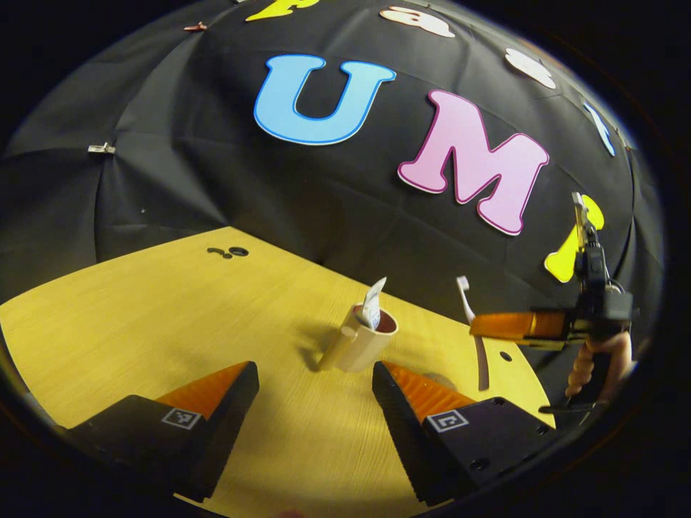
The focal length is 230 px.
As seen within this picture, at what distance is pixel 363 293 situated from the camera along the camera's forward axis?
589 mm

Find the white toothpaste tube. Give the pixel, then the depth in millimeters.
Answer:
[372, 308], 298 millimeters

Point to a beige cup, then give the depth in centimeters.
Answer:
(363,342), 28.8 centimeters

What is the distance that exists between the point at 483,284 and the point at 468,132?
17.16 inches

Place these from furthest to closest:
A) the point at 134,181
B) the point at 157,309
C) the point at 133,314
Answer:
the point at 134,181 > the point at 157,309 > the point at 133,314

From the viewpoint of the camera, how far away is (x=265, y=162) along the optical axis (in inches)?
20.59

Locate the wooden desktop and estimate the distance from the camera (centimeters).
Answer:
[168, 316], 25.7 centimeters

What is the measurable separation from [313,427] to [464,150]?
2.030 ft

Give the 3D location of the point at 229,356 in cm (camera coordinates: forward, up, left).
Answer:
(25.1, -14.7, 15.1)

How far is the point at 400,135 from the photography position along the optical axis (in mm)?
433

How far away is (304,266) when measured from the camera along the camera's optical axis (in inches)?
24.39

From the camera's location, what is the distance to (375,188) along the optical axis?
1.657 ft

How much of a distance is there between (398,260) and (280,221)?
0.337 metres

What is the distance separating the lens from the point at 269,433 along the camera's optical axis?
0.555ft

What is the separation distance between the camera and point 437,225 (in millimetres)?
510

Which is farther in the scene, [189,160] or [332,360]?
[189,160]

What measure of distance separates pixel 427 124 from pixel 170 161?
27.84 inches

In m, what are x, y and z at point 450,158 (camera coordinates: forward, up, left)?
(0.431, 0.251, -0.239)

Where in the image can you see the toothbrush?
[467,302]

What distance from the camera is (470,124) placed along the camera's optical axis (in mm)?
382

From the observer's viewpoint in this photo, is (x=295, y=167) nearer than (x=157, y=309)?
No
